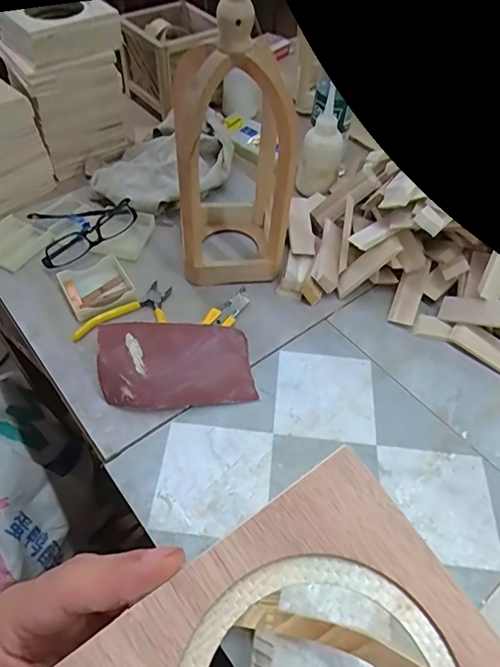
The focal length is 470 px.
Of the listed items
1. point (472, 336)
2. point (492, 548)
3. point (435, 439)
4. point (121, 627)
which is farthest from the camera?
point (472, 336)

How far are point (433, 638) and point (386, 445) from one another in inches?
12.87

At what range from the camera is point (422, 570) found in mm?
164

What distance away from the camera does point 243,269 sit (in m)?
0.58

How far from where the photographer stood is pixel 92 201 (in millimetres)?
658

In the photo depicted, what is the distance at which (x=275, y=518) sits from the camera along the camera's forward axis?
0.17 meters

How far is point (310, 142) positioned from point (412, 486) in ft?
1.53

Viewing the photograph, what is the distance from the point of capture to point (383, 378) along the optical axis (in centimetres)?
52.2

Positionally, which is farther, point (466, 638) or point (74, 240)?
point (74, 240)

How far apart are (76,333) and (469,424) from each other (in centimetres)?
43.6

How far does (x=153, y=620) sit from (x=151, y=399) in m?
0.33

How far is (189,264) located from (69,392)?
197 mm

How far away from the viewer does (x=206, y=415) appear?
0.48 m

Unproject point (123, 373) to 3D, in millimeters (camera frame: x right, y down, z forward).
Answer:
(-126, 40, 468)

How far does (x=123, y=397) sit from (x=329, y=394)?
0.21m

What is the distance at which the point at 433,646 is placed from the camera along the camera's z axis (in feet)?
0.51

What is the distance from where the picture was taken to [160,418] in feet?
1.55

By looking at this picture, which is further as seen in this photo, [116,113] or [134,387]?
[116,113]

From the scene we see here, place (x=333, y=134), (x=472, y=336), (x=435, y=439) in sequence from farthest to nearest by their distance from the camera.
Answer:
(x=333, y=134) → (x=472, y=336) → (x=435, y=439)

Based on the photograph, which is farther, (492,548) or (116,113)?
(116,113)

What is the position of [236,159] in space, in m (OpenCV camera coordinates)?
(-0.021, -0.269, 0.725)

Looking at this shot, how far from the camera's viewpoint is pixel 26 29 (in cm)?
53.8

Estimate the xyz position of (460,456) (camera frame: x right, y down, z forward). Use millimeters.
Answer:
(211, 124, 471)
